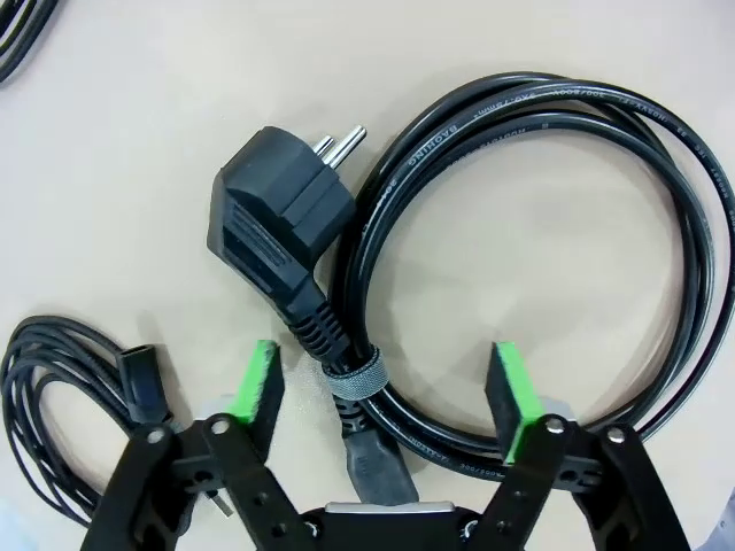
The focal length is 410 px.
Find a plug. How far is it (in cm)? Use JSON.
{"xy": [281, 203], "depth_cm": 9.8}
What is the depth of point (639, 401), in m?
0.143
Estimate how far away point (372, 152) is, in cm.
12.4
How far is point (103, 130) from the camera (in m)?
0.128
